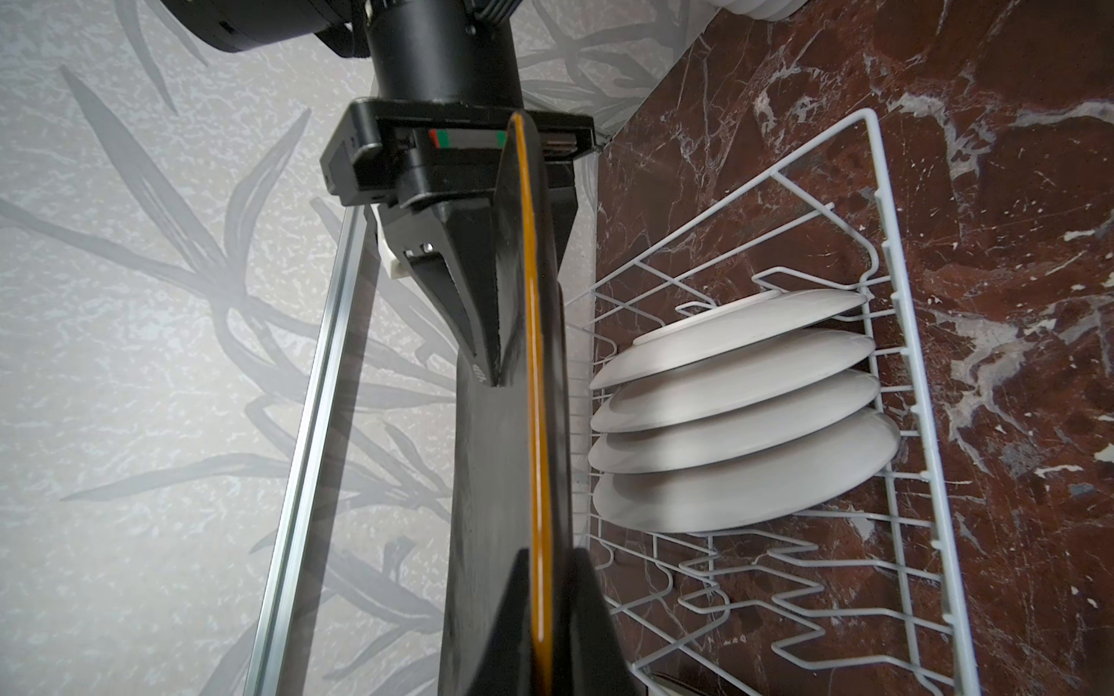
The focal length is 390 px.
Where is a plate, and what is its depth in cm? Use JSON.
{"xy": [760, 486], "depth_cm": 19.0}
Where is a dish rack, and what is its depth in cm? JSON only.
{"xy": [694, 566], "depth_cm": 40.5}
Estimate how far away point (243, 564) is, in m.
0.442
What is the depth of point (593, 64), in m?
0.662
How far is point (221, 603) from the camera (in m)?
0.428
